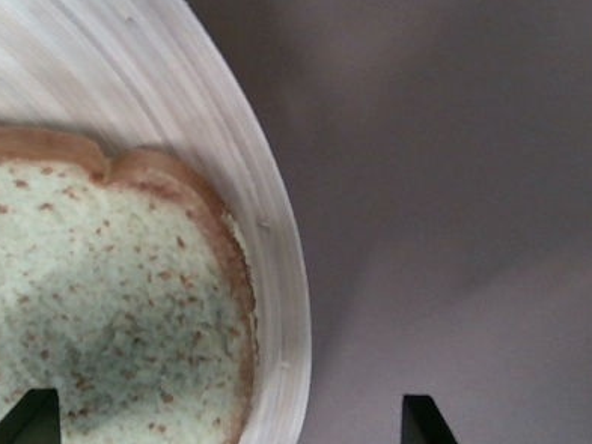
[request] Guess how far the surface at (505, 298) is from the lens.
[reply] around 21.1 cm
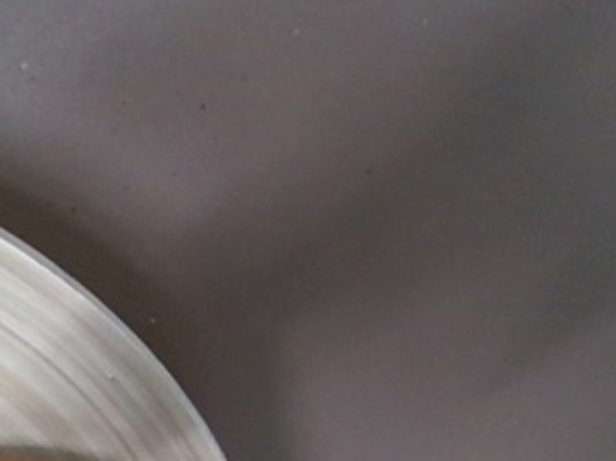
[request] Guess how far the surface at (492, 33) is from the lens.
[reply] around 25.2 cm
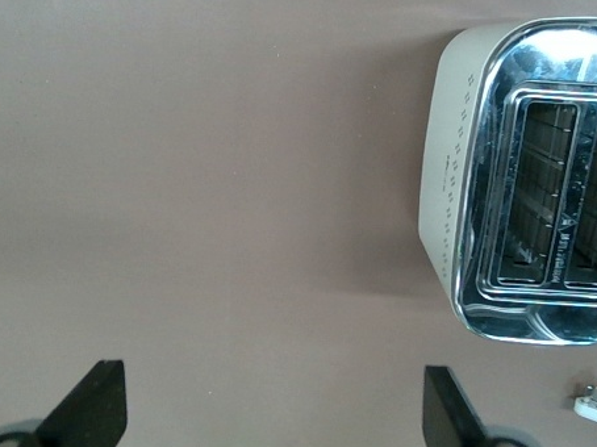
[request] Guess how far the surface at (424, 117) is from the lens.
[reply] around 52.4 cm
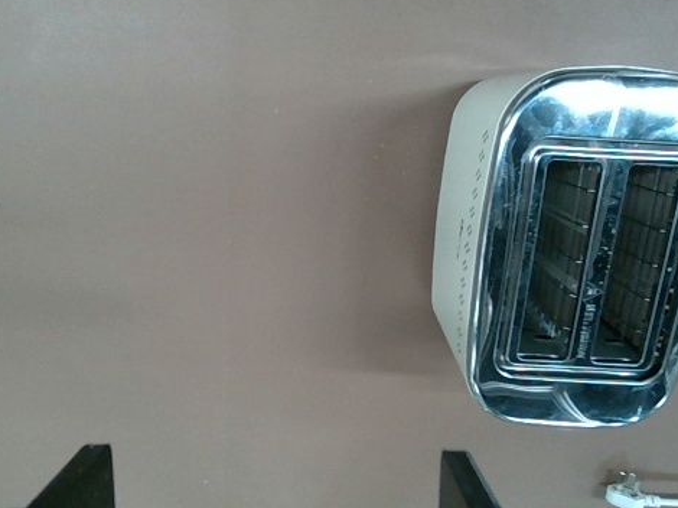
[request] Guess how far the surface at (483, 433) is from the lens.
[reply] around 61.6 cm
